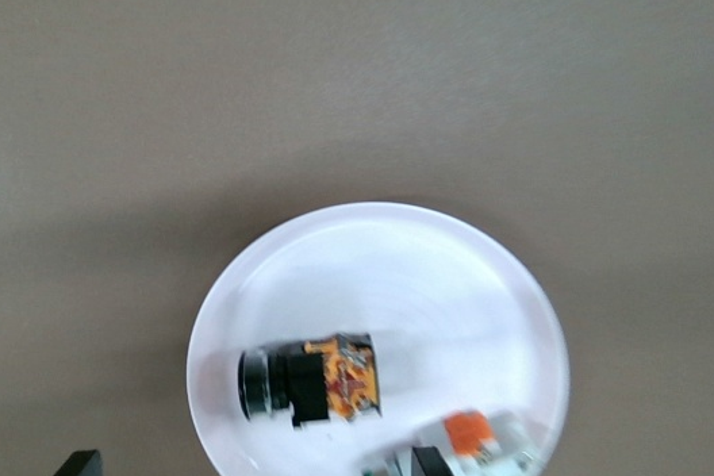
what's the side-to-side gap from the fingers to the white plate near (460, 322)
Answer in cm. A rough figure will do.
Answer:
right 10cm
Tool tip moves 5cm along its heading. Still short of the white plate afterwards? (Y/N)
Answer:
Y
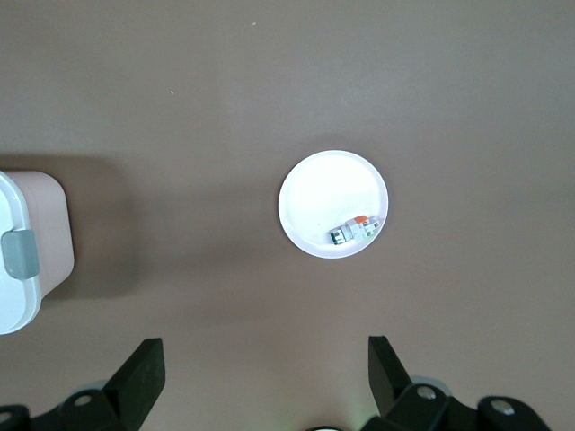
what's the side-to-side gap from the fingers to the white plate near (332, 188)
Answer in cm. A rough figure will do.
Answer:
right 9cm
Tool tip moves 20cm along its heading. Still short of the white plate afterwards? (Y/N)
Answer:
Y
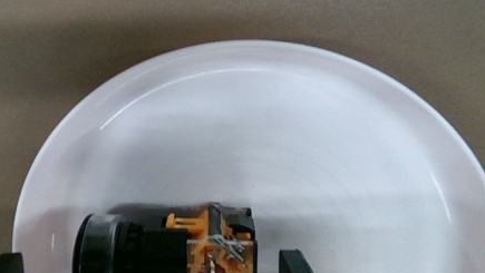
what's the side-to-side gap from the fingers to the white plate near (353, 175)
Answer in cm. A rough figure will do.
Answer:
right 8cm
